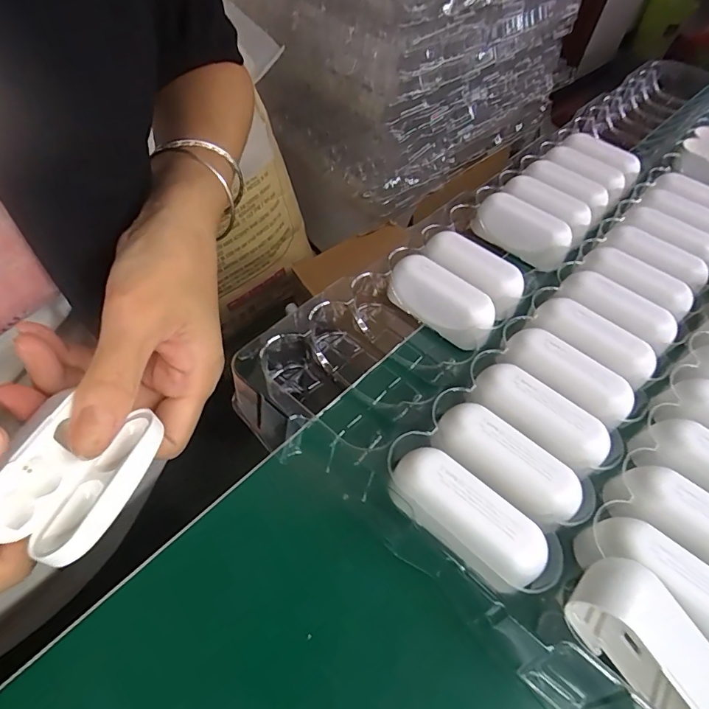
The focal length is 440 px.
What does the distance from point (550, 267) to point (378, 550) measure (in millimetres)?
195

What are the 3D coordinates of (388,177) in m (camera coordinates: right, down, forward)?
(0.065, -0.333, 0.828)

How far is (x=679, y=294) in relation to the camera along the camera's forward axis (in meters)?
0.245

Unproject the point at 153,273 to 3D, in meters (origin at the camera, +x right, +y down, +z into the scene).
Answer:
(-0.090, -0.037, 0.197)

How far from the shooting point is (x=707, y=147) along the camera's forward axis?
341mm

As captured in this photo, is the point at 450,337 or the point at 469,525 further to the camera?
the point at 450,337

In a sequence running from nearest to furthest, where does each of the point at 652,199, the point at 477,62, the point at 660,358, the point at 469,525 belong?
the point at 469,525
the point at 660,358
the point at 652,199
the point at 477,62

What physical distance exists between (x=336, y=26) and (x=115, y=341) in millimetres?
720

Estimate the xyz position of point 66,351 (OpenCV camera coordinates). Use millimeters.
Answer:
(-137, -2, 208)

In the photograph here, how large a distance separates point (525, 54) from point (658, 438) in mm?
928

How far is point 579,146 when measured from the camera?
0.348 metres

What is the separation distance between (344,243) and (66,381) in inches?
29.76

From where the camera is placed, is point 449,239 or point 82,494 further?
point 449,239

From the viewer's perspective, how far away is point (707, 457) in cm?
18.6

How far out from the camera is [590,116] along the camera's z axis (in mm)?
376

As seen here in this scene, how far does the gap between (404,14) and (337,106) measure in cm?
17.4

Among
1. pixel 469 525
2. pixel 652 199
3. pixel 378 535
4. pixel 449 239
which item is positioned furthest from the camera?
pixel 652 199

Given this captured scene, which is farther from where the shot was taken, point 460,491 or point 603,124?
point 603,124

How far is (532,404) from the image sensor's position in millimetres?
195

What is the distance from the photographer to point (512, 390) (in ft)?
0.652

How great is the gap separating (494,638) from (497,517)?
43mm

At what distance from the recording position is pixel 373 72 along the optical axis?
670 mm

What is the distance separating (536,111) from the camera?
0.997 meters
